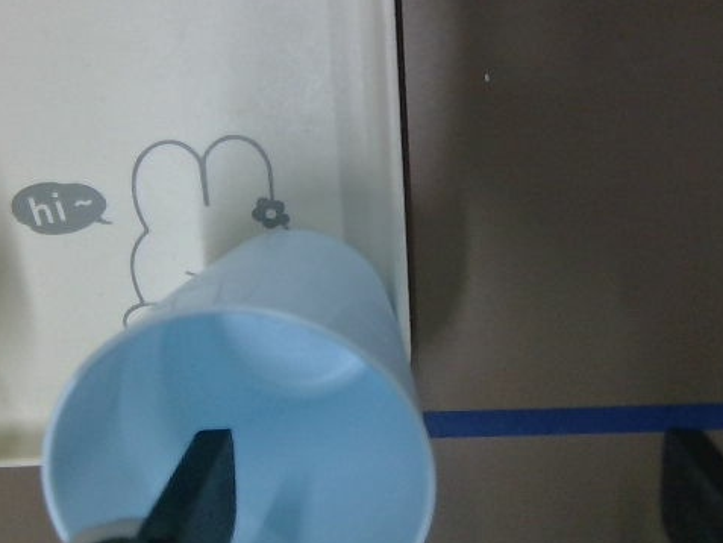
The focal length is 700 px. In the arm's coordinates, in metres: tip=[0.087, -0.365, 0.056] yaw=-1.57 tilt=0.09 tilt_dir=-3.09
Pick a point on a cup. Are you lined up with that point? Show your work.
Cup: pixel (278, 348)
Where the gripper would land: (440, 333)
Offset right in the picture: about -0.051 m
Offset up in the picture: about -0.001 m
Picture right, in the arm's axes = (cos(yaw), sin(yaw)) = (cos(-1.57), sin(-1.57)) = (0.001, -1.000)
Picture up, in the arm's axes = (-sin(yaw), cos(yaw)) = (1.000, 0.001)
Move = offset right * picture right + offset up * picture up = -0.051 * (0.001, -1.000) + (-0.001) * (1.000, 0.001) = (-0.001, 0.051) m
Target = tip + move = (0.087, -0.365) + (-0.001, 0.051) = (0.086, -0.314) m
Distance to move = sqrt((-0.001)^2 + 0.051^2) = 0.051 m
Lined up (within 0.02 m)? 0.051 >= 0.02, so no
